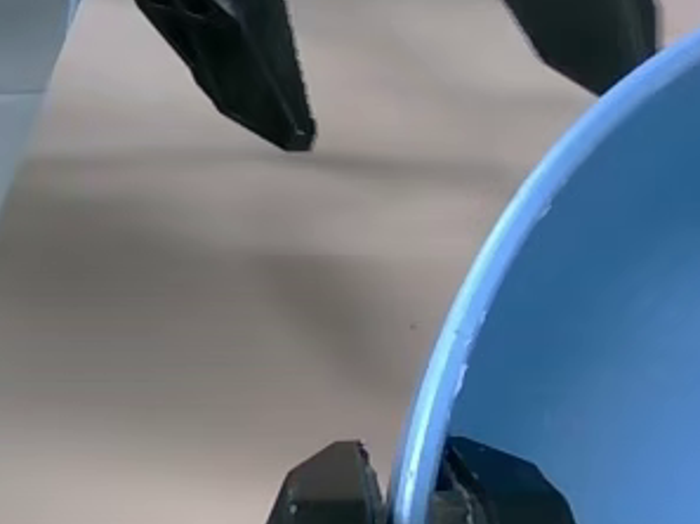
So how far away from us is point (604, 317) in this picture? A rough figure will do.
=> 11 centimetres
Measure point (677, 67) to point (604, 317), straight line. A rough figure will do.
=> 4 centimetres
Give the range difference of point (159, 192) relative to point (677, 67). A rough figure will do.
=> 21 centimetres
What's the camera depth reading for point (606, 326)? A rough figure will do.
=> 11 centimetres
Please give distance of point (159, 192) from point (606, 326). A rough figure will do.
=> 20 centimetres
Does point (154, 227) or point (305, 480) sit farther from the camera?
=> Point (154, 227)
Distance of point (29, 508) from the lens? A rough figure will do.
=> 23 centimetres
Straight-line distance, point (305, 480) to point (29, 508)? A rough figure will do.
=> 18 centimetres
